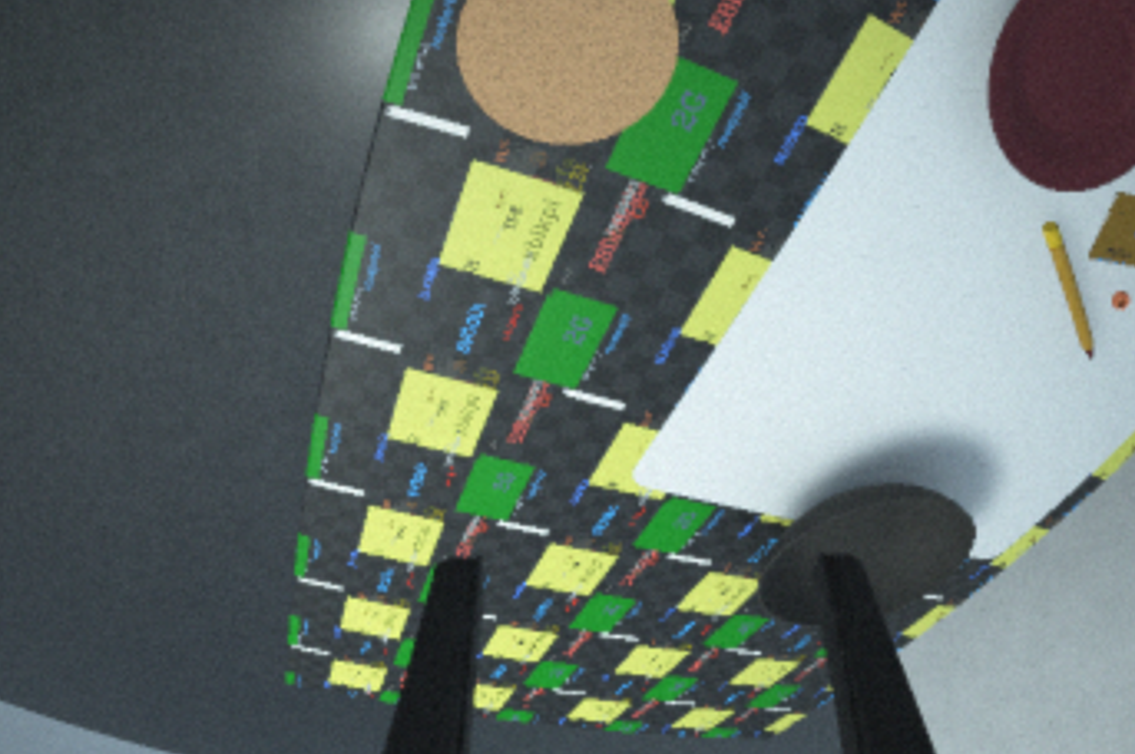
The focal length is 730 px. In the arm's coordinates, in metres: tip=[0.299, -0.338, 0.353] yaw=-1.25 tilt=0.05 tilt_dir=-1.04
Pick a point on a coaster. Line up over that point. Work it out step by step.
Coaster: at (567, 41)
Where the gripper would land: (584, 48)
Error right in the image ≈ -0.008 m
Error up in the image ≈ 0.004 m
Image right, in the arm's axes = (cos(yaw), sin(yaw)) = (cos(-1.25), sin(-1.25)) = (0.315, -0.949)
Image up, in the arm's axes = (-sin(yaw), cos(yaw)) = (0.949, 0.315)
Move = error right × image right + error up × image up = -0.008 × (0.315, -0.949) + 0.004 × (0.949, 0.315) = (0.001, 0.009) m
New position = tip + move = (0.299, -0.338) + (0.001, 0.009) = (0.300, -0.329) m
Length of the move = √(0.001² + 0.009²) = 0.009 m
Lined up before moving (within 0.02 m)? 0.009 < 0.02, so yes
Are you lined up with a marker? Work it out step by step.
Marker: at (1070, 286)
Where the gripper would land: (584, 48)
Error right in the image ≈ 0.324 m
Error up in the image ≈ -0.126 m
Image right, in the arm's axes = (cos(yaw), sin(yaw)) = (cos(-1.25), sin(-1.25)) = (0.315, -0.949)
Image up, in the arm's axes = (-sin(yaw), cos(yaw)) = (0.949, 0.315)
Move = error right × image right + error up × image up = 0.324 × (0.315, -0.949) + (-0.126) × (0.949, 0.315) = (-0.018, -0.347) m
New position = tip + move = (0.299, -0.338) + (-0.018, -0.347) = (0.281, -0.685) m
Length of the move = √((-0.018)² + (-0.347)²) = 0.347 m
Lined up (within 0.02 m)? 0.347 ≥ 0.02, so no
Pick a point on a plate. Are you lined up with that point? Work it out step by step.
Plate: at (1087, 74)
Where the gripper would land: (584, 48)
Error right in the image ≈ 0.281 m
Error up in the image ≈ 0.017 m (as if seen from straight overhead; perspective puts the point's pixel below the landing spot)
Image right, in the arm's axes = (cos(yaw), sin(yaw)) = (cos(-1.25), sin(-1.25)) = (0.315, -0.949)
Image up, in the arm's axes = (-sin(yaw), cos(yaw)) = (0.949, 0.315)
Move = error right × image right + error up × image up = 0.281 × (0.315, -0.949) + 0.017 × (0.949, 0.315) = (0.105, -0.261) m
New position = tip + move = (0.299, -0.338) + (0.105, -0.261) = (0.404, -0.599) m
Length of the move = √(0.105² + (-0.261)²) = 0.281 m
Lined up (within 0.02 m)? 0.281 ≥ 0.02, so no
